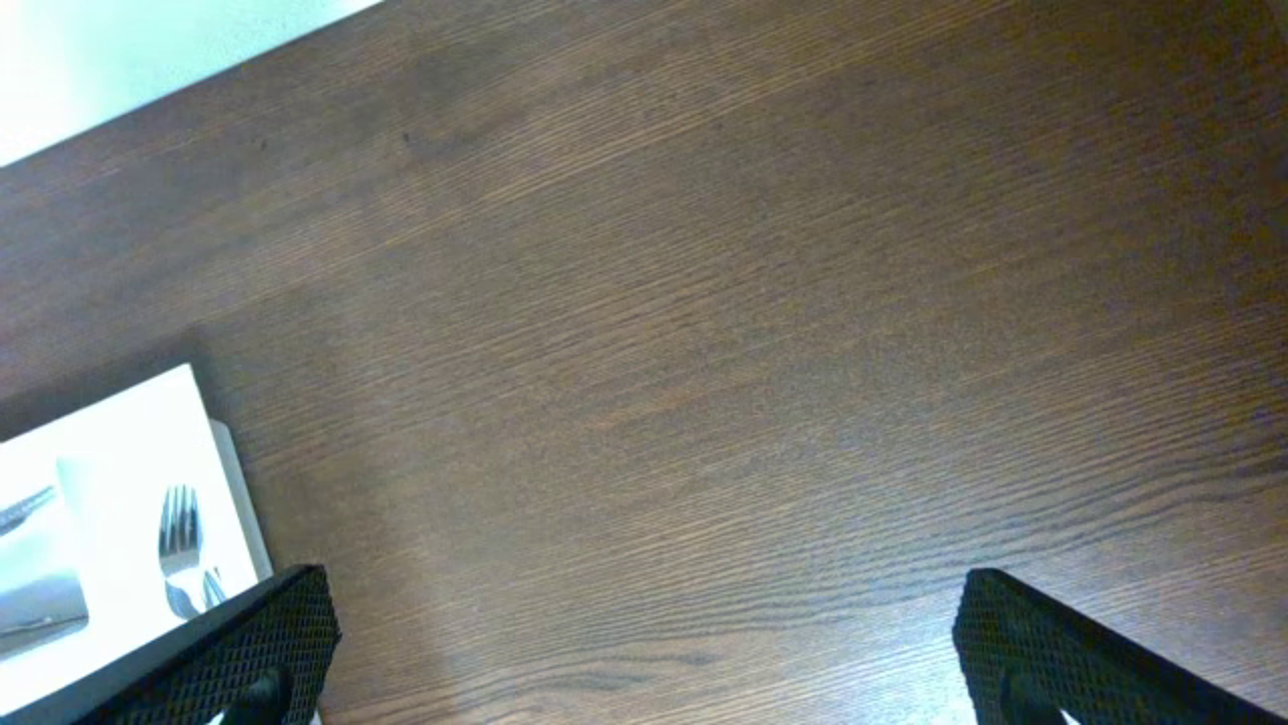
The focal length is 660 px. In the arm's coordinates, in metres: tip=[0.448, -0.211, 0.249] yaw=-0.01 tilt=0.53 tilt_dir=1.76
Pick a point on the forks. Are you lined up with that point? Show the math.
Forks: pixel (182, 544)
Going straight down, the gripper lands at: (694, 470)
Error right in the picture ≈ -0.283 m
Error up in the picture ≈ -0.046 m
Picture right, in the arm's axes = (cos(yaw), sin(yaw)) = (cos(-0.01), sin(-0.01)) = (1.000, -0.010)
Picture up, in the arm's axes = (-sin(yaw), cos(yaw)) = (0.010, 1.000)
Move = error right · picture right + error up · picture up = -0.283 · (1.000, -0.010) + (-0.046) · (0.010, 1.000) = (-0.283, -0.043) m
New position = tip + move = (0.448, -0.211) + (-0.283, -0.043) = (0.165, -0.254) m
Length of the move = √((-0.283)² + (-0.043)²) = 0.286 m
Lined up (within 0.02 m)? 0.286 ≥ 0.02, so no
